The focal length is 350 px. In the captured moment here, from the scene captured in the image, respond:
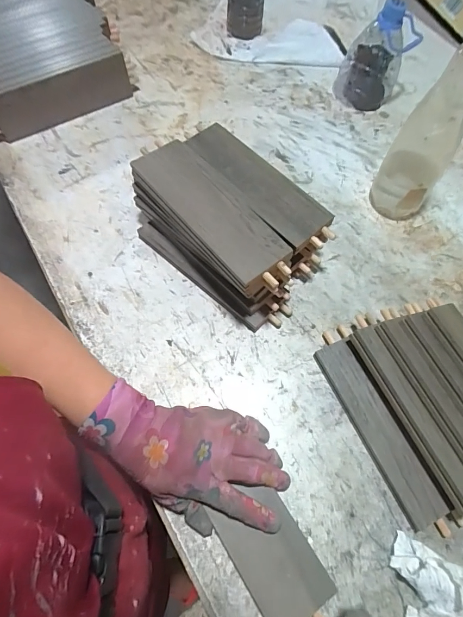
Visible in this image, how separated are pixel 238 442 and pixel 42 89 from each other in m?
0.57

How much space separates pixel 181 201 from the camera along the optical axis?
0.40 meters

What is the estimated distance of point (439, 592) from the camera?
0.956 feet

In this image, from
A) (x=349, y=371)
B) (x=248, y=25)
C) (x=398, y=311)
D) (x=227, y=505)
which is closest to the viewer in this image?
(x=227, y=505)

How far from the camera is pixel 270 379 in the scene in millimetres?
401

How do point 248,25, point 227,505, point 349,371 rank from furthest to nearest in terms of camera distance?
point 248,25, point 349,371, point 227,505

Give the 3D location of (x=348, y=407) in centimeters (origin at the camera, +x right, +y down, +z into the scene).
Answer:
(12.9, 10.9, 37.2)

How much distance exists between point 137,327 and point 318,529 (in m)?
0.30

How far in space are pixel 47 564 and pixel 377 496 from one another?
30.3 cm

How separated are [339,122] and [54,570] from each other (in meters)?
0.65

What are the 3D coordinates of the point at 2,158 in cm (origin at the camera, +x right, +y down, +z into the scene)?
(-34.1, -22.4, 56.9)

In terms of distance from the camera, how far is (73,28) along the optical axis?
622 mm

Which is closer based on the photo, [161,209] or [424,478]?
[424,478]

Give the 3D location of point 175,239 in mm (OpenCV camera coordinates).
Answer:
(-68, -85, 452)

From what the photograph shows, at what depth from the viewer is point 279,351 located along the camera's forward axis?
416 millimetres

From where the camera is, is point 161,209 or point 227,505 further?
point 161,209

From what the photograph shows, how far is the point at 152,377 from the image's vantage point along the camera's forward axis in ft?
1.31

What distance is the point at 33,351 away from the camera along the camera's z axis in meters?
0.31

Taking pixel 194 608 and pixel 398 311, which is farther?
pixel 398 311

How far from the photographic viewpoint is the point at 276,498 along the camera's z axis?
0.33 metres

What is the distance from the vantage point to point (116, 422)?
12.11 inches

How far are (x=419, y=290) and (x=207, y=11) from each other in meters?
0.71

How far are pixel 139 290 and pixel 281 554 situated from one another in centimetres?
33.1
